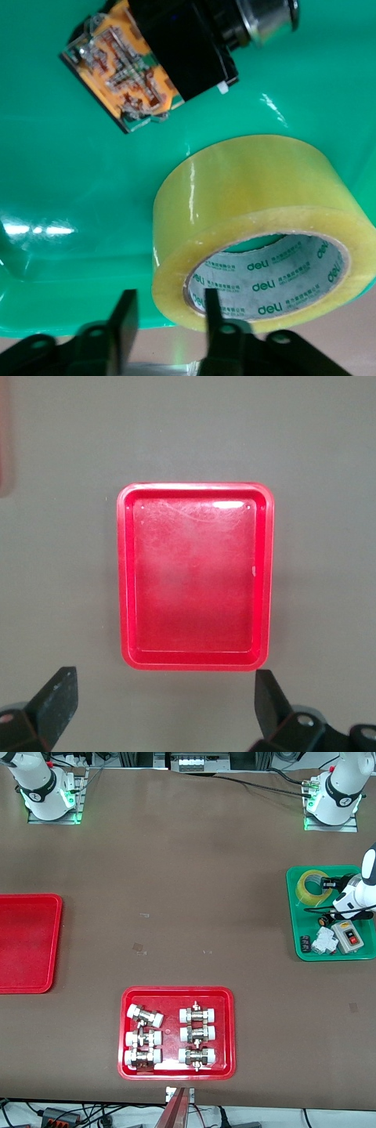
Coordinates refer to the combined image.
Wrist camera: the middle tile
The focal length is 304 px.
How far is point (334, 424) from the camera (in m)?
0.509
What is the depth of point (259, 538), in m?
0.531
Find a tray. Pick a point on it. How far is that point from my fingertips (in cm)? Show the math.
Where the fingertips would meet: pixel (169, 675), depth ~ 16.4 cm
Tray: pixel (195, 576), depth ~ 55.3 cm
Ahead = object depth - fingertip depth = 55.3 - 16.4 = 38.9 cm
Right of the fingertips ~ 2.2 cm
Down from the fingertips ~ -4.0 cm
Straight-line distance = sqrt(ahead**2 + right**2 + down**2) = sqrt(38.9**2 + 2.2**2 + (-4.0)**2) = 39.2 cm
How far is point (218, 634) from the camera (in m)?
0.567
